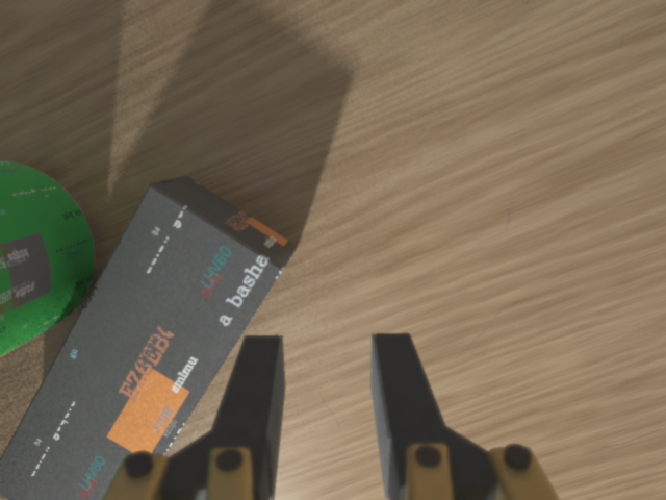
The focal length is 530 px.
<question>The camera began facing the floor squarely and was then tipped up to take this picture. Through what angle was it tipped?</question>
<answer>Around 13 degrees.</answer>
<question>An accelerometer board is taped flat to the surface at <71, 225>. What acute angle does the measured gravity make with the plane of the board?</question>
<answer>Around 0 degrees.</answer>
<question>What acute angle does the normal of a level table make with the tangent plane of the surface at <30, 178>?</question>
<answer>Around 0 degrees.</answer>
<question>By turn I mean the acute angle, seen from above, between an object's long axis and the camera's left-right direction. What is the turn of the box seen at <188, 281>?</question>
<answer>Around 58 degrees.</answer>
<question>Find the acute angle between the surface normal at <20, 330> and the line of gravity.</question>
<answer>Around 90 degrees.</answer>
